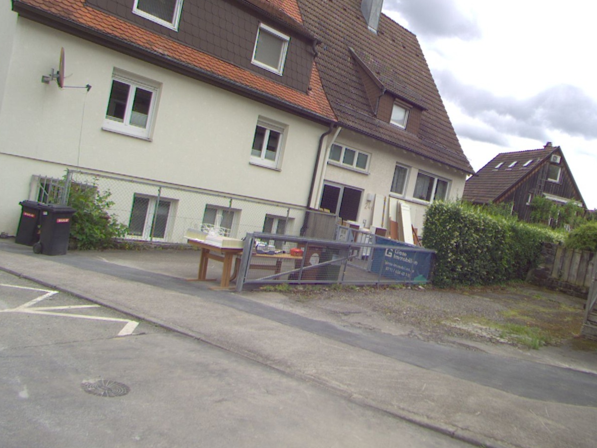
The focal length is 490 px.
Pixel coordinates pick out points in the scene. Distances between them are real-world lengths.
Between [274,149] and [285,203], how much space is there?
11.1ft

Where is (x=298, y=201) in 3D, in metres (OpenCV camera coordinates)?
(0.04, -0.73, 16.79)

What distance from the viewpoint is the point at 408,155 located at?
66.2 ft

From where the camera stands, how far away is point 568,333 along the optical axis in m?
8.81

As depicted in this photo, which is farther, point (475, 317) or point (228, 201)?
point (228, 201)

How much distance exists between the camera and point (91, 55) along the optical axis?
1216cm

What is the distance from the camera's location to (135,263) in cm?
1005

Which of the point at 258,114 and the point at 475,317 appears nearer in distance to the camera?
the point at 475,317

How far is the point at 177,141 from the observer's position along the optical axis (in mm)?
13784

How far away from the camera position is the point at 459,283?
1323 cm

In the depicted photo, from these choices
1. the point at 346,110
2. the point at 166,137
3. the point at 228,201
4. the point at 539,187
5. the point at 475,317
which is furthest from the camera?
the point at 539,187

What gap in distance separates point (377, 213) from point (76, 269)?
1256 cm

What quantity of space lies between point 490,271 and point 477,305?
4251mm

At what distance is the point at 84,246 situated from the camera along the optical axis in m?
10.7

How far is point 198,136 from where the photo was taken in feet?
46.3

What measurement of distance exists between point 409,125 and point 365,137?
3517mm

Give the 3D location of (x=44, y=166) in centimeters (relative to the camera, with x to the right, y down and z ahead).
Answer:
(-567, -125, 1203)

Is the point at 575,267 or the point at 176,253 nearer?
the point at 176,253

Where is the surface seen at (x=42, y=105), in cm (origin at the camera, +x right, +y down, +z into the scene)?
(-559, -254, 1175)

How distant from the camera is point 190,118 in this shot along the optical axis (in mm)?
13887

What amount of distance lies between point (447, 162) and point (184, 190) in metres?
13.2

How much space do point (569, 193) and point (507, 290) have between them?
25962 mm

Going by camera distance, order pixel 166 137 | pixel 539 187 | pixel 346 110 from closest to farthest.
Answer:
1. pixel 166 137
2. pixel 346 110
3. pixel 539 187
